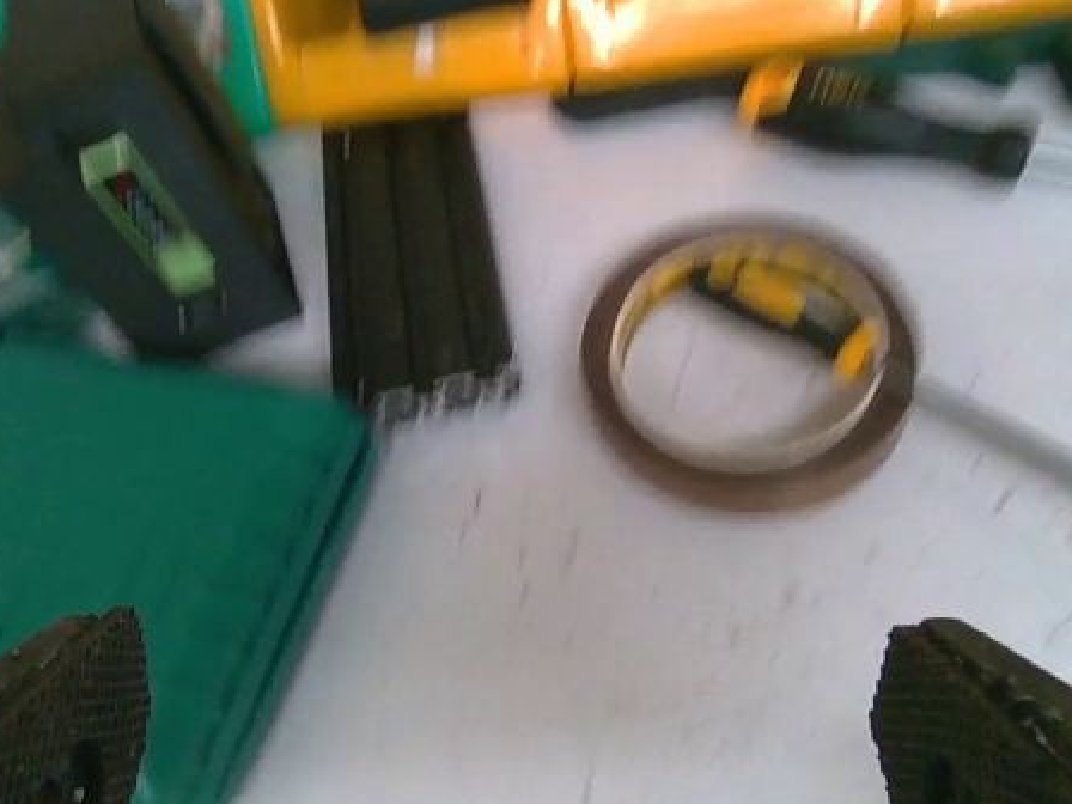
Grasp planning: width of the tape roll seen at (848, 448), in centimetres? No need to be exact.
10 centimetres
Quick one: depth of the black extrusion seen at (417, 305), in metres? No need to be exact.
0.32 metres
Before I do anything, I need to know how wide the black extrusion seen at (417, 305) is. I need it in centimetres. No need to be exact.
6 centimetres
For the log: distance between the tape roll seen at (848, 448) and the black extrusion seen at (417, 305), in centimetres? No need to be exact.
15 centimetres
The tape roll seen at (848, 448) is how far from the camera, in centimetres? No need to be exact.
26 centimetres
